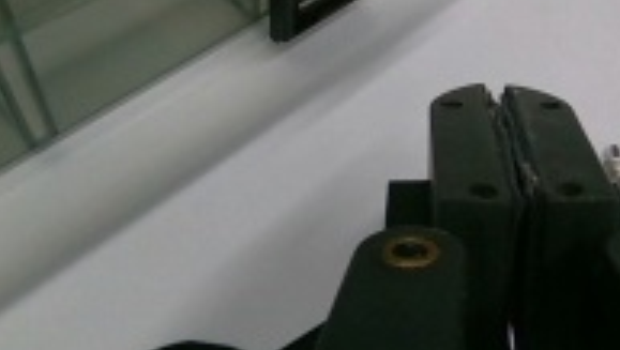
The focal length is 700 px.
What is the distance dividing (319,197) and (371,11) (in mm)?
50

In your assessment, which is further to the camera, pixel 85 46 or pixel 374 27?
pixel 374 27

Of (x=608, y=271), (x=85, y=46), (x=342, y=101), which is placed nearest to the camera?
(x=608, y=271)

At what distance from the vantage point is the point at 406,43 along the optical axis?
155 millimetres

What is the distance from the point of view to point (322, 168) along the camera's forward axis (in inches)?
5.42

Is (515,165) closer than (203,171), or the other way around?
(515,165)

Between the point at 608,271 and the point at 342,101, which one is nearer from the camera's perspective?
the point at 608,271

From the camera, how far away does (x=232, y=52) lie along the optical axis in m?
0.150

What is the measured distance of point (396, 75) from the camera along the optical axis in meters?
0.150

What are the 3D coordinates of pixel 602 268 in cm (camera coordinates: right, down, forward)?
(3.1, 1.0, 7.2)

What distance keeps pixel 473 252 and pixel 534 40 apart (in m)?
0.096

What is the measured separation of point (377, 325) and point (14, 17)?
7.1 cm

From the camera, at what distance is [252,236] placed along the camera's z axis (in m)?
0.130

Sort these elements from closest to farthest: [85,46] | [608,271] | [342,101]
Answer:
[608,271] < [85,46] < [342,101]

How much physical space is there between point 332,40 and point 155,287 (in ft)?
0.209

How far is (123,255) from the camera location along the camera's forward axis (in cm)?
12.7

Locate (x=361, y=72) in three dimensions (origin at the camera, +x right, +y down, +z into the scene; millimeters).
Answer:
(11, -22, 150)

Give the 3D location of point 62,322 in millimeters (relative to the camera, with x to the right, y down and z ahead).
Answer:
(-38, 23, 121)

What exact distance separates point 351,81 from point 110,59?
47 millimetres

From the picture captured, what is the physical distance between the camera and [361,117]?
0.144 metres

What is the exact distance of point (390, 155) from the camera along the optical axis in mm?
140

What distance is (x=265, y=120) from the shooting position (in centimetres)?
14.2
